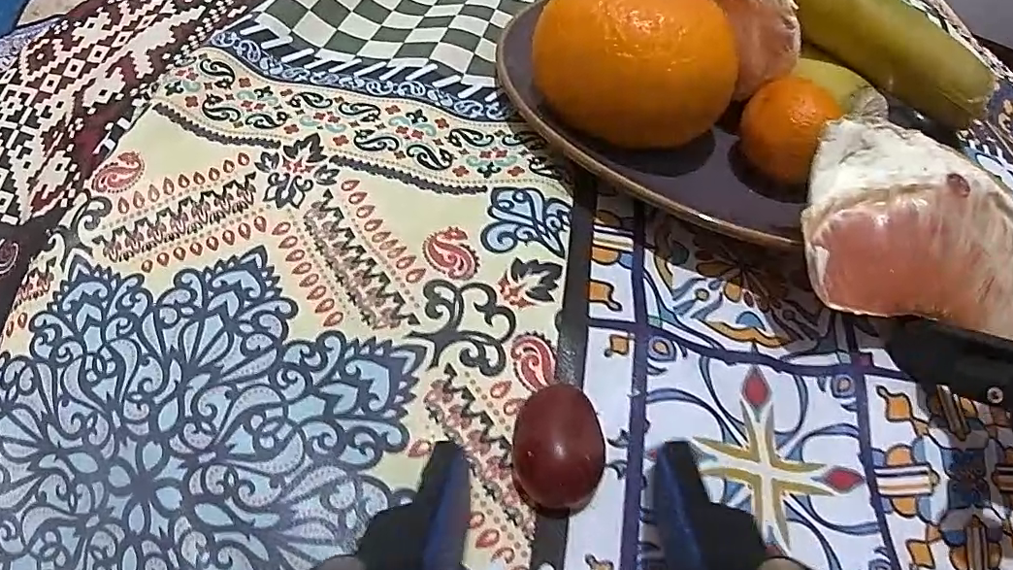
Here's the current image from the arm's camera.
If someone slid the dark red glossy date over to the large bright orange mandarin, would it travel up or down in the frame?

up

Is the dark red glossy date narrow enough to fit between the fingers when they open to 2 in? Write 1 for yes and 0 for no.

1

